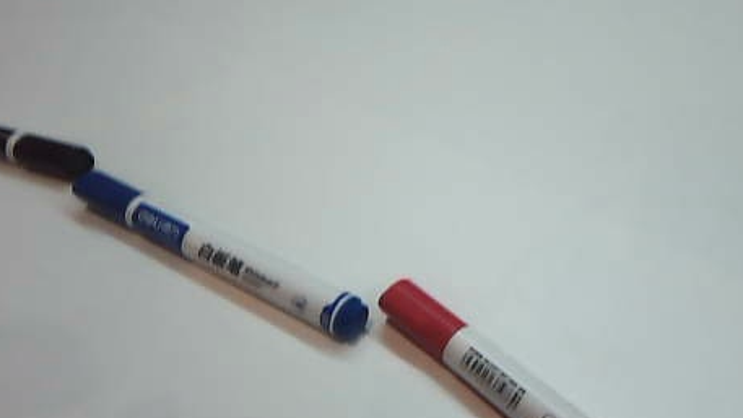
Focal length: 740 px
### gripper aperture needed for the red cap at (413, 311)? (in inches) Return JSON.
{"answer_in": 0.6}

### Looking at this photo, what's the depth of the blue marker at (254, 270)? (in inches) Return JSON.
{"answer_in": 10.8}

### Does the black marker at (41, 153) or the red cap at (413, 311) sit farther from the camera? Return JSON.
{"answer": "black marker"}

